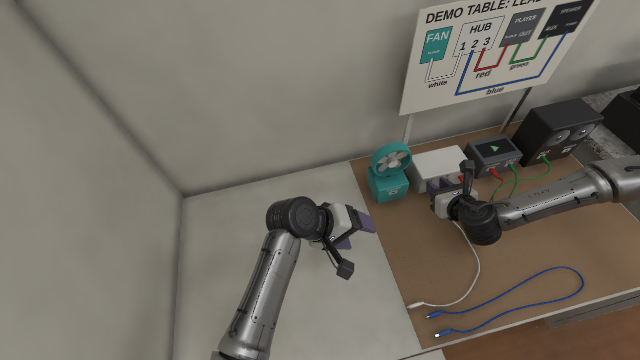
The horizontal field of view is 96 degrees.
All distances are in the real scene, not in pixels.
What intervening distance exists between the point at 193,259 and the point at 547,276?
2.898 ft

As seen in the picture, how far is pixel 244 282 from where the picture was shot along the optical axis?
28.58 inches

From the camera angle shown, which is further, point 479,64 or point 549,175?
point 549,175

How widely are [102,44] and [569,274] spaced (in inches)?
43.41

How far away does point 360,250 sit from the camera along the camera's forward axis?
2.470 ft

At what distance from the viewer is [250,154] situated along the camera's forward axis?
83.1 centimetres

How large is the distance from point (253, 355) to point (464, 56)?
2.320 ft

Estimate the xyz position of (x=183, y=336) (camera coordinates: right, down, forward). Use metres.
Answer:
(-0.315, 0.361, 0.663)

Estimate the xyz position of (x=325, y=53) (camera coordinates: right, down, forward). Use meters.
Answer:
(0.012, -0.281, 0.637)

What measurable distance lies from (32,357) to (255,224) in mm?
506

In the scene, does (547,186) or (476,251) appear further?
(476,251)

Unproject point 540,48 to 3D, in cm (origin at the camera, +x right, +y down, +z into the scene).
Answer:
(52.0, -31.0, 67.8)

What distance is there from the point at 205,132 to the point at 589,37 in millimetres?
1057

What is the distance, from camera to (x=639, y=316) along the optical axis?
1349mm

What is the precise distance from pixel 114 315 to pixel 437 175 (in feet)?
2.542

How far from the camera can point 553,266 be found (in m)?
0.692

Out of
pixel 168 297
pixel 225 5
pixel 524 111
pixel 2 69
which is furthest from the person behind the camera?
pixel 524 111

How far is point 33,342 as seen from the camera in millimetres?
356

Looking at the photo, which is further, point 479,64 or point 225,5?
point 479,64

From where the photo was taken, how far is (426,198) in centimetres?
82.7

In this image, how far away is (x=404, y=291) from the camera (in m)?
0.684

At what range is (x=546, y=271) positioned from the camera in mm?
684

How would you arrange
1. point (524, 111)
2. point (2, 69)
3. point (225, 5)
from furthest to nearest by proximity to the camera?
1. point (524, 111)
2. point (225, 5)
3. point (2, 69)
